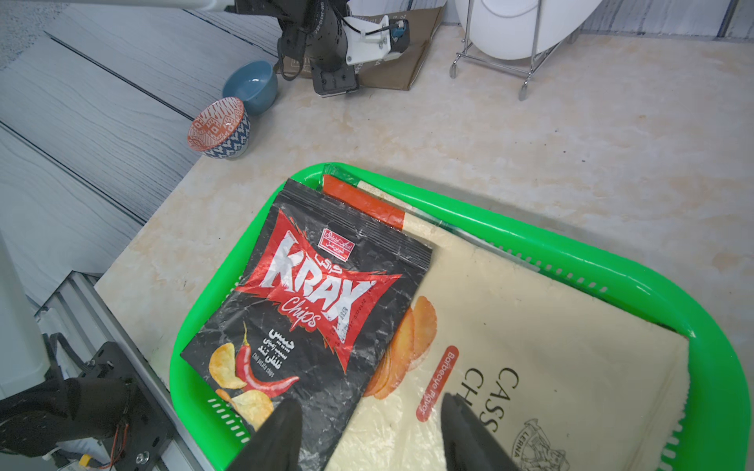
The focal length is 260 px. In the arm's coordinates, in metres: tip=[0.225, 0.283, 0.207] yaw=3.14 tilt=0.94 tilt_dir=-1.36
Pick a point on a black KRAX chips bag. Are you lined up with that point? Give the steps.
Black KRAX chips bag: pixel (297, 336)
Spot straight below the gripper: (414, 395)
Offset right in the image ≈ -0.094 m
Offset up in the image ≈ 0.040 m
Image right, in the arm's axes = (cos(yaw), sin(yaw)) = (cos(3.14), sin(3.14)) = (-1.000, 0.002)
Image up, in the arm's axes = (-sin(yaw), cos(yaw)) = (-0.002, -1.000)
Move = offset right × image right + offset up × image up = -0.094 × (-1.000, 0.002) + 0.040 × (-0.002, -1.000) = (0.094, -0.040) m
Target = tip + move = (0.225, 0.283) + (0.094, -0.040) = (0.319, 0.243) m
Distance to move = √(0.094² + (-0.040)²) = 0.102 m
Lined up (within 0.02 m)? 0.102 ≥ 0.02, so no
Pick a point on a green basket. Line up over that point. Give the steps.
Green basket: pixel (621, 283)
Spot straight below the gripper: (414, 395)
Offset right in the image ≈ 0.142 m
Offset up in the image ≈ 0.064 m
Image right, in the arm's axes = (cos(yaw), sin(yaw)) = (cos(3.14), sin(3.14)) = (-1.000, 0.002)
Image up, in the arm's axes = (-sin(yaw), cos(yaw)) = (-0.002, -1.000)
Move = offset right × image right + offset up × image up = 0.142 × (-1.000, 0.002) + 0.064 × (-0.002, -1.000) = (-0.142, -0.064) m
Target = tip + move = (0.225, 0.283) + (-0.142, -0.064) = (0.083, 0.219) m
Distance to move = √((-0.142)² + (-0.064)²) = 0.156 m
Lined up to begin with (within 0.02 m)? 0.156 ≥ 0.02, so no
